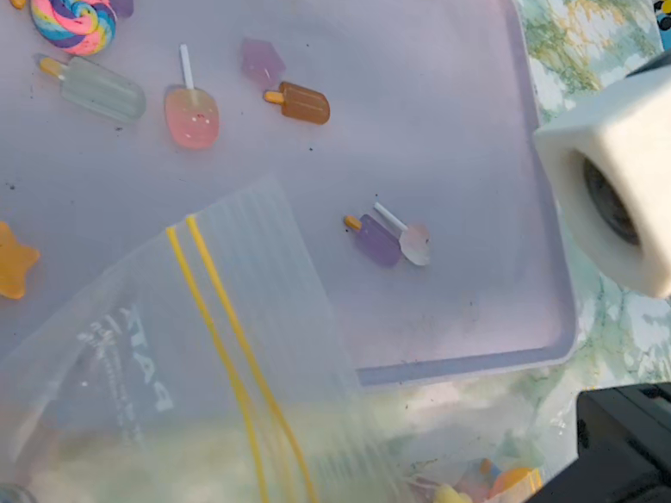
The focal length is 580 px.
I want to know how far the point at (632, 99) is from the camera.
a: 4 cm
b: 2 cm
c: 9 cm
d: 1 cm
c
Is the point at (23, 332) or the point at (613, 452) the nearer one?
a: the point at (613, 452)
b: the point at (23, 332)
a
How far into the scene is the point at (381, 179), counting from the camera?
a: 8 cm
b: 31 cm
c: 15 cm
b
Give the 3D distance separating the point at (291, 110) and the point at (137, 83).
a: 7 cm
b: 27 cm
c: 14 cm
a
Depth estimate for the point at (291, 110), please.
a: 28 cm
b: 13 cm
a
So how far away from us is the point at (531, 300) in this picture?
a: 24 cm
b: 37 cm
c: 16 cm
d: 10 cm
b
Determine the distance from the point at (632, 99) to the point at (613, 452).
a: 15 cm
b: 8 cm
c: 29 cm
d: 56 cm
b
